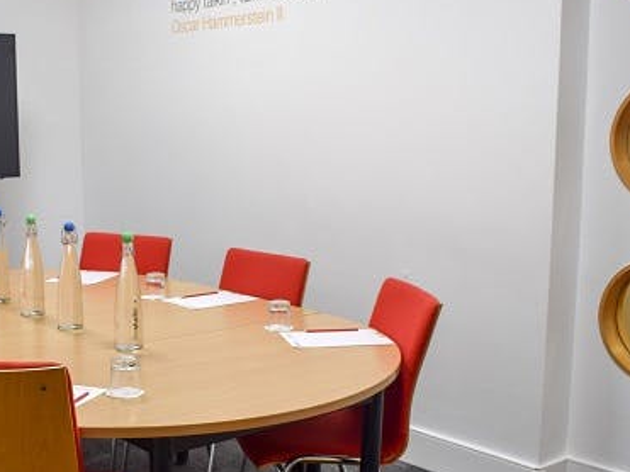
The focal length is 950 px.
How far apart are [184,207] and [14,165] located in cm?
96

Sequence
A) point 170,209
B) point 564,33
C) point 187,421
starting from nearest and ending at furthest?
point 187,421 < point 564,33 < point 170,209

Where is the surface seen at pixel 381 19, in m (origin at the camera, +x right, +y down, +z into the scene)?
(0.27, -0.91, 4.07)

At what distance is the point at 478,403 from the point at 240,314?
119cm

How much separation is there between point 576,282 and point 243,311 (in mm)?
1302

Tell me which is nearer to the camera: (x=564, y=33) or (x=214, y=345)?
(x=214, y=345)

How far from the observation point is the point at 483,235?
3.80 metres

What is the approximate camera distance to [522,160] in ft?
11.9

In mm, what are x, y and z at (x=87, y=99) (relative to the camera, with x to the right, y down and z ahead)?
(-1404, -846, 5765)

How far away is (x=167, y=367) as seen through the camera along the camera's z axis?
251 cm

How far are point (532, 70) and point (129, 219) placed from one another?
110 inches

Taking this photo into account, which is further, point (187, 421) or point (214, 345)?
point (214, 345)

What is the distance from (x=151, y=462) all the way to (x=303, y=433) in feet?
2.88

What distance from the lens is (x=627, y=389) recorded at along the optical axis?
11.8 ft

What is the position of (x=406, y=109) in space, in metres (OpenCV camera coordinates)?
(0.37, -0.52, 4.02)

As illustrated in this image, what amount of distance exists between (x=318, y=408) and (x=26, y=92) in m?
3.97

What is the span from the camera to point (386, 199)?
13.6 feet

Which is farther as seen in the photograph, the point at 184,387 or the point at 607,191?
the point at 607,191

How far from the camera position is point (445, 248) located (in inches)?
155

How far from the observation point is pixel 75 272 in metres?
2.93

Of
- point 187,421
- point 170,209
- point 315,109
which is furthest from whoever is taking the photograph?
point 170,209

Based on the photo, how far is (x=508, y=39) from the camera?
364 cm

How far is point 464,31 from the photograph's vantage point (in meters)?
3.78
